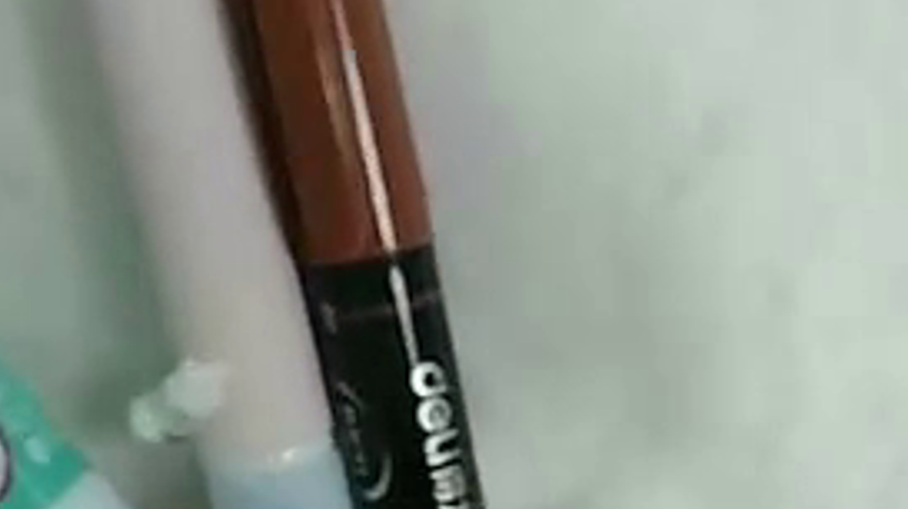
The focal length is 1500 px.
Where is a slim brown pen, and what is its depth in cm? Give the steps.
Location: (337, 134)
Edge pixels: (356, 481), (470, 456)
Apparent span = √((470 − 356)² + (481 − 456)²) = 117 px
True span ≈ 1.1 cm
Distance = focal length × true span ÷ apparent span = 1500 × 1.1 ÷ 117 = 14.1 cm
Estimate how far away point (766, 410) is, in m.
0.155
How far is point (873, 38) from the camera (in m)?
0.151
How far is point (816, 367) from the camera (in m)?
0.155
